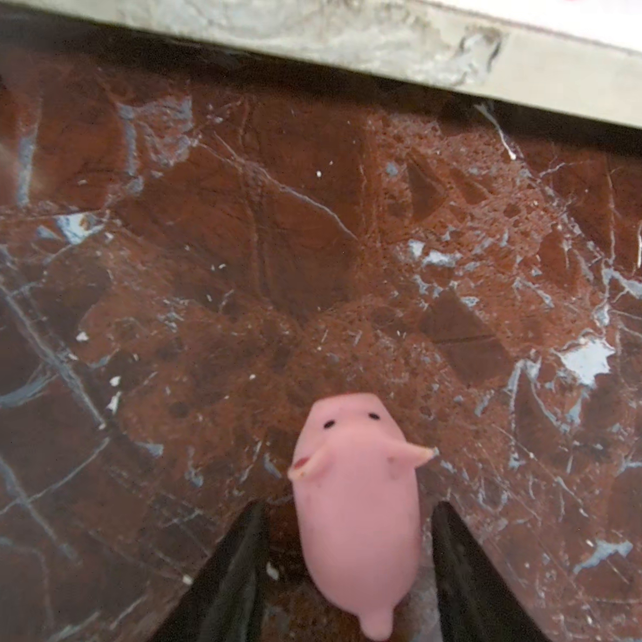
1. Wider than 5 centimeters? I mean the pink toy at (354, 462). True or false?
False
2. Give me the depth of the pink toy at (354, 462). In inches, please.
3.3
